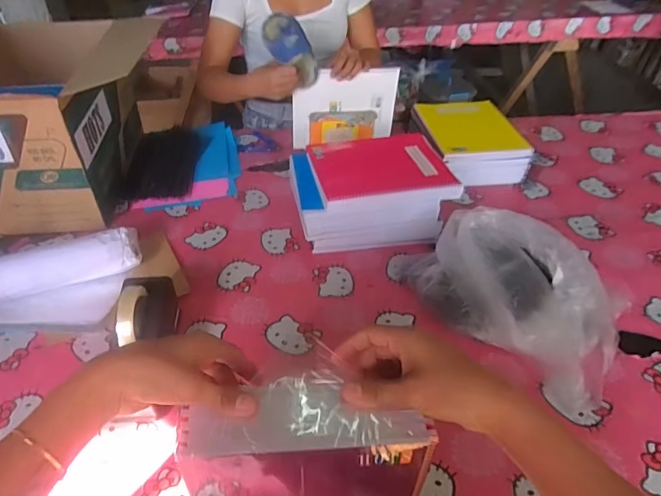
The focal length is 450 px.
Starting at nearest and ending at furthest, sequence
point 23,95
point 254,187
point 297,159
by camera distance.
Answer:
point 23,95 < point 297,159 < point 254,187

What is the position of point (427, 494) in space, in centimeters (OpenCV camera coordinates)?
(11.9, 30.8, 58.0)

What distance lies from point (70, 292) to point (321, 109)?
72.4cm

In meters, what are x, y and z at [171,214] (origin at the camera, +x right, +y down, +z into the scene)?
(-0.362, -0.075, 1.005)

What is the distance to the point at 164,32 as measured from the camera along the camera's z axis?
216.3 cm

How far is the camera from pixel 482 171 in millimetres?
1088

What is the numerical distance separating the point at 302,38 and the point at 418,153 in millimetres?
367

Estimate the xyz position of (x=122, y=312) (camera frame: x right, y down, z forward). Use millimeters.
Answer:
(-293, 91, 617)

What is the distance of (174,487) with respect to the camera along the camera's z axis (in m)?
0.565

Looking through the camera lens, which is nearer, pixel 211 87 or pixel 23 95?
pixel 23 95

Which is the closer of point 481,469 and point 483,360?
point 481,469

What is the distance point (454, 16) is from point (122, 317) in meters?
2.297

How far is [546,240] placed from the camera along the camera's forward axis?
793 millimetres

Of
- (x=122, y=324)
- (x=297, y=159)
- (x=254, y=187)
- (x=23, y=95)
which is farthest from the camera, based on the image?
(x=254, y=187)

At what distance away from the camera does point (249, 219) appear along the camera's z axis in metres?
1.007

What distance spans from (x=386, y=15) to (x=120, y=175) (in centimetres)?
175.5

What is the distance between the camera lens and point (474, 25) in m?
2.205

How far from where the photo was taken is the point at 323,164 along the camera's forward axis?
91.9 cm

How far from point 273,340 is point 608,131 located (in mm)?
1164

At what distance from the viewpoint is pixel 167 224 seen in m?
0.974

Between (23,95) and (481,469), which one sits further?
(23,95)

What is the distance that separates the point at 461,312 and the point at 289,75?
0.637 m

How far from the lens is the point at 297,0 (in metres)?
1.190
